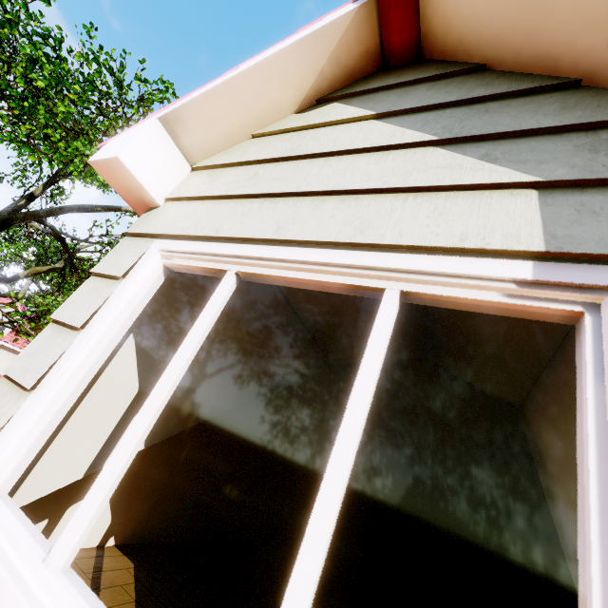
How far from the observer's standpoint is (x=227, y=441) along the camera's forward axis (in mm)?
2973

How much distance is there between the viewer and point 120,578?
1.78m

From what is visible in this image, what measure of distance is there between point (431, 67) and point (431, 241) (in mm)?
1093

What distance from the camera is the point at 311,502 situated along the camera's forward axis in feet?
16.6

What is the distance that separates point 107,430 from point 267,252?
3.97 ft

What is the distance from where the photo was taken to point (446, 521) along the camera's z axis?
554 centimetres

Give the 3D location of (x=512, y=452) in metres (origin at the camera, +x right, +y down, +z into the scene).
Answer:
(3.09, 2.20, 4.51)

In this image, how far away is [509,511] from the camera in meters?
4.85

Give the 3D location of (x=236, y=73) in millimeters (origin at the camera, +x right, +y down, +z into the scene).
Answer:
(-322, -1091, 1439)

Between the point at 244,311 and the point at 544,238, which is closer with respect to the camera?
the point at 544,238

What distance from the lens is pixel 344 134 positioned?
132 cm

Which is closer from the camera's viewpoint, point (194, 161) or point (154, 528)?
point (194, 161)

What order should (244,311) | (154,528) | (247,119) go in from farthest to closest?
1. (154,528)
2. (244,311)
3. (247,119)

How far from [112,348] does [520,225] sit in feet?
4.55

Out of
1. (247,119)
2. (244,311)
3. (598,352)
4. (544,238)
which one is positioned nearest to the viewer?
(598,352)

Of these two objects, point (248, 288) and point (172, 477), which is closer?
point (248, 288)

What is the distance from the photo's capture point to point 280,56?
1.44m

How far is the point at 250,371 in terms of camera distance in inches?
93.4

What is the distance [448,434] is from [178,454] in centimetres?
428

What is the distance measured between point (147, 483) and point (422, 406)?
4173 millimetres

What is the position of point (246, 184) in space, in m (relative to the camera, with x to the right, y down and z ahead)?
(-0.26, -0.53, 1.35)

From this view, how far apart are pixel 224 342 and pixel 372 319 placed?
5.78 feet

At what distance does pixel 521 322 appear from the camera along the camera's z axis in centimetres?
197
